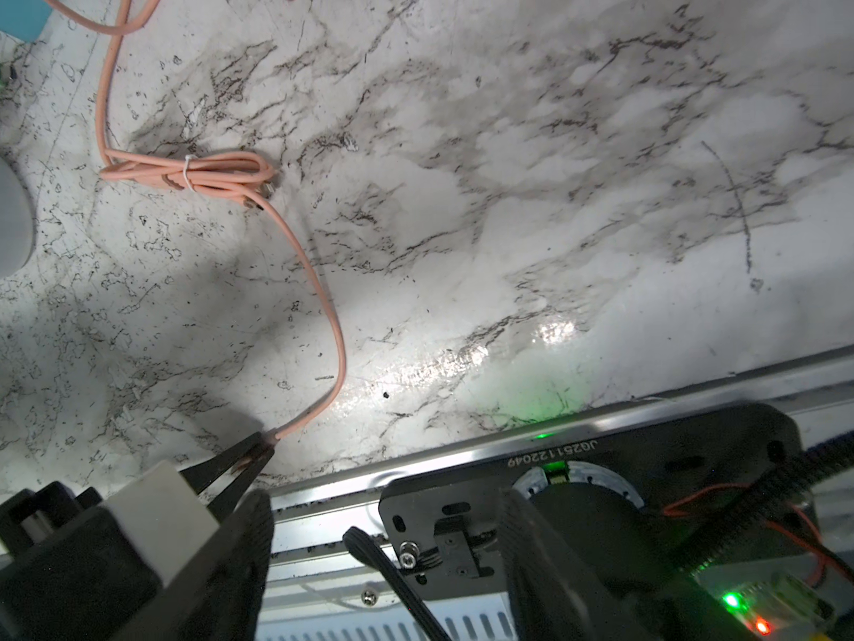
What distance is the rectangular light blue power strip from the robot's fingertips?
I estimate 289 mm.
